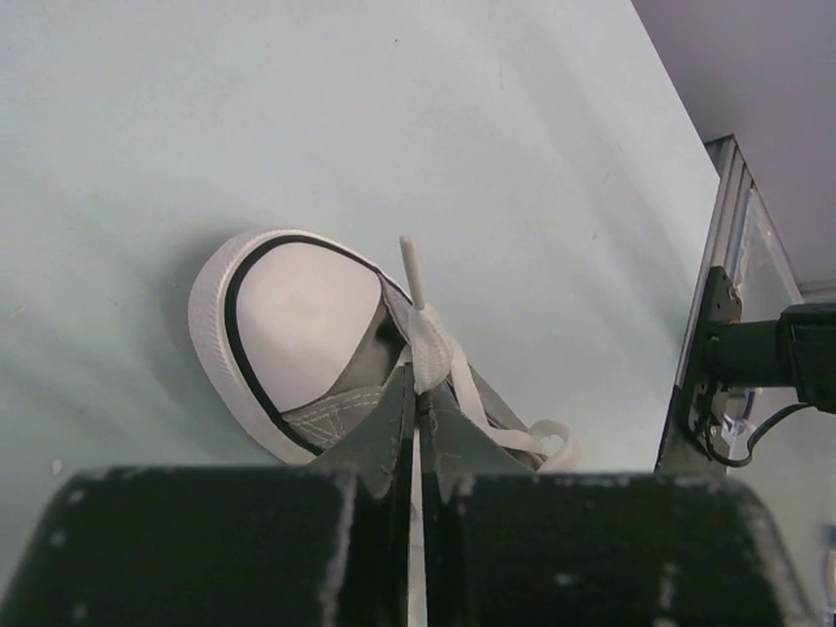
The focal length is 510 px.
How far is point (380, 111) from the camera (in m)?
0.272
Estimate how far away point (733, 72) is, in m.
0.588
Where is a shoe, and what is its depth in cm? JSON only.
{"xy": [301, 323], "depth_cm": 18.2}
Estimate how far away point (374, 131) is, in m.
0.268
